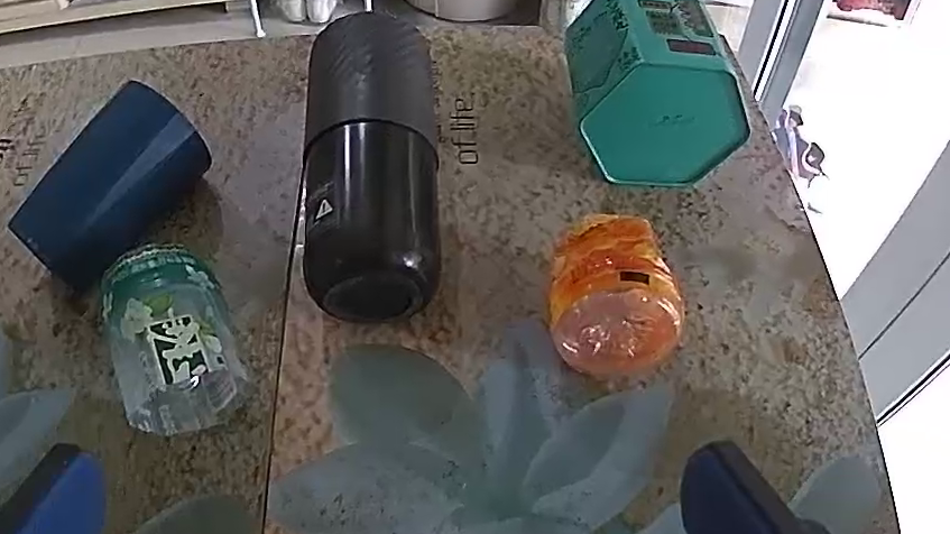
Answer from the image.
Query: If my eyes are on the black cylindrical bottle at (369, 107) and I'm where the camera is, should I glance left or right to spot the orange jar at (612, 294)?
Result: right
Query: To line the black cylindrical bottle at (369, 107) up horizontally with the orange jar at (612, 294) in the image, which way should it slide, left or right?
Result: right
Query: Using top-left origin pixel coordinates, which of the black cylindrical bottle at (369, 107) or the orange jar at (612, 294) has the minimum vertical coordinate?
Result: the black cylindrical bottle
